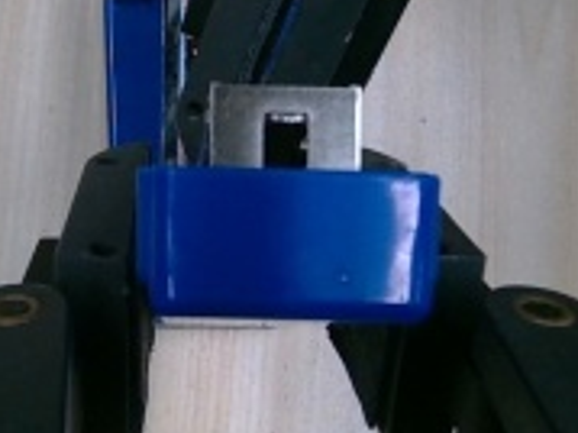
Q: Camera-wise, the spot at (x=101, y=130) or the spot at (x=53, y=389), which is closer?
A: the spot at (x=53, y=389)
Q: Camera-wise, the spot at (x=324, y=227) or the spot at (x=101, y=140), which is closer?
A: the spot at (x=324, y=227)
Q: Camera-wise, the spot at (x=43, y=386) or the spot at (x=527, y=30), which is closer?
A: the spot at (x=43, y=386)
Q: Given 100 millimetres, is the spot at (x=363, y=182) nearer the camera than that?
A: yes
